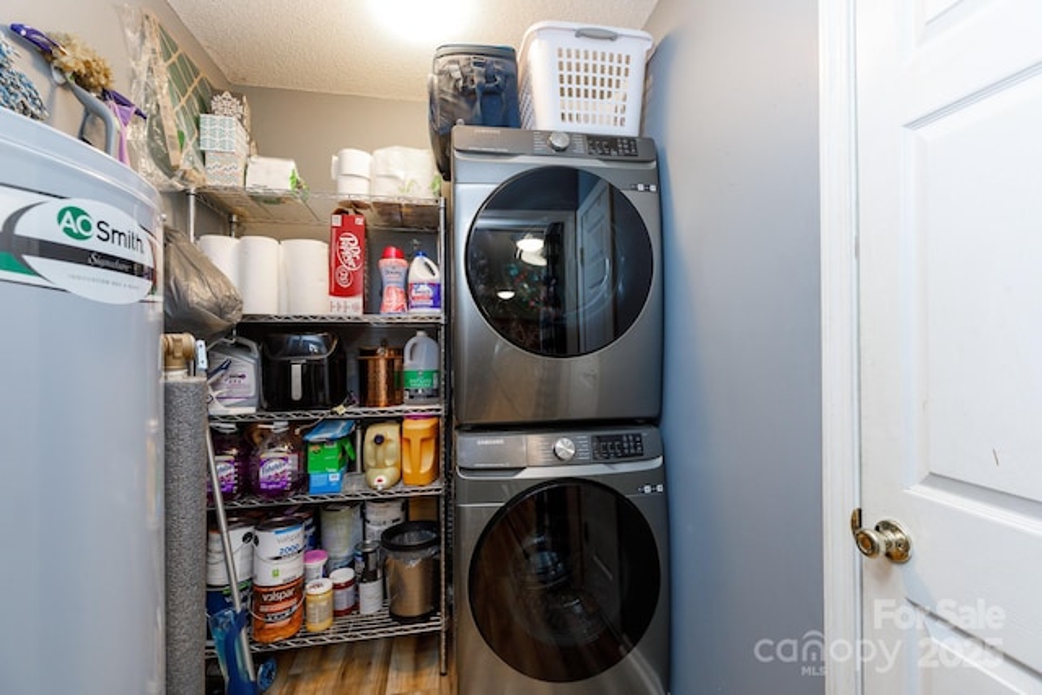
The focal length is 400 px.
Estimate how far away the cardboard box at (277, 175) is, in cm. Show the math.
Edge pixels: (245, 175), (302, 180)
Actual span ~ 22.6 cm
Span in the image = sqrt((302 - 245)**2 + (180 - 175)**2) = 57 px
Depth = focal length * actual span / span in the image = 400 * 22.6 / 57 = 158.6 cm
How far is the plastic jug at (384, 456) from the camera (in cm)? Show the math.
Edge pixels: (381, 422), (381, 491)
Actual span ~ 27.8 cm
Span in the image = 491 - 422 = 69 px
Depth = focal length * actual span / span in the image = 400 * 27.8 / 69 = 161.2 cm
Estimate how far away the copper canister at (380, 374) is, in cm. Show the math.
Edge pixels: (383, 340), (383, 407)
Actual span ~ 28.2 cm
Span in the image = 407 - 340 = 67 px
Depth = focal length * actual span / span in the image = 400 * 28.2 / 67 = 168.4 cm
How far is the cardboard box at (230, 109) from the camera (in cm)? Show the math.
Edge pixels: (210, 100), (250, 120)
Actual span ~ 18.5 cm
Span in the image = sqrt((250 - 210)**2 + (120 - 100)**2) = 45 px
Depth = focal length * actual span / span in the image = 400 * 18.5 / 45 = 164.4 cm
